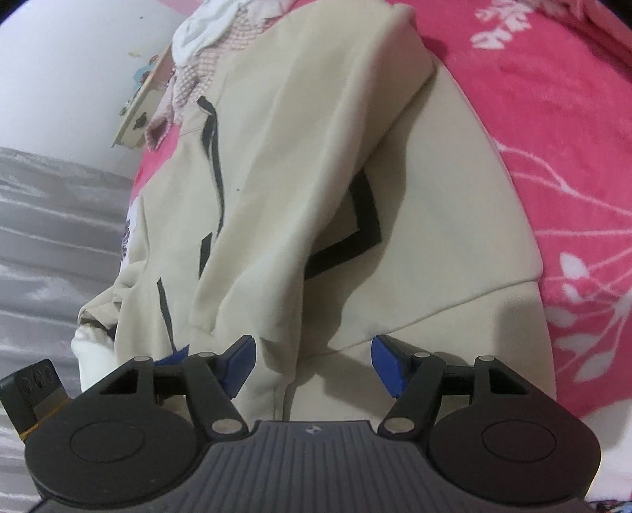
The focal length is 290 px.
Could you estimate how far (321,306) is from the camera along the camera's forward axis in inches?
7.30

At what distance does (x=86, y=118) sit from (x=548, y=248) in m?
1.791

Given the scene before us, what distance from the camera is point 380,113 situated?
0.512 ft

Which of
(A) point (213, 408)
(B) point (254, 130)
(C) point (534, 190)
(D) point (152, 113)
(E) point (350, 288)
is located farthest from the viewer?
(D) point (152, 113)

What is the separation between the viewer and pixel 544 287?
0.346 ft

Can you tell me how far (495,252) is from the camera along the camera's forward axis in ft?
0.397

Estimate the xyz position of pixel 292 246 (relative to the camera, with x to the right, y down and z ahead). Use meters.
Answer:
(-0.010, -0.011, 0.139)

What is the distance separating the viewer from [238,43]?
1.276ft

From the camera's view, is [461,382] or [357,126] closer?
[461,382]

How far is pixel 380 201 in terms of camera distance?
17.1 centimetres

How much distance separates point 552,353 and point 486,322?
0.123ft

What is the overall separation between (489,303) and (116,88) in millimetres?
1792

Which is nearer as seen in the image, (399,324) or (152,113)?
(399,324)

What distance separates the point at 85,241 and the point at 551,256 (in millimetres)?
1577

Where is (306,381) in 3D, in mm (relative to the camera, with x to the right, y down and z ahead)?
(-5, 72, 182)

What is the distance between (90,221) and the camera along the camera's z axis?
43.62 inches

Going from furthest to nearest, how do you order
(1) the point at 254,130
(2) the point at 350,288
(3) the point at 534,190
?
(1) the point at 254,130, (2) the point at 350,288, (3) the point at 534,190

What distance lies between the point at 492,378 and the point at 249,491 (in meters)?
0.075

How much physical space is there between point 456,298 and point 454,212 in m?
0.044

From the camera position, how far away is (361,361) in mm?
161

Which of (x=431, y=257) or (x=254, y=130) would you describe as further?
(x=254, y=130)

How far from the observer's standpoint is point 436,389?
0.232ft

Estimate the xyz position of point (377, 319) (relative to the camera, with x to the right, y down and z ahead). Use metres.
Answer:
(0.035, 0.028, 0.159)
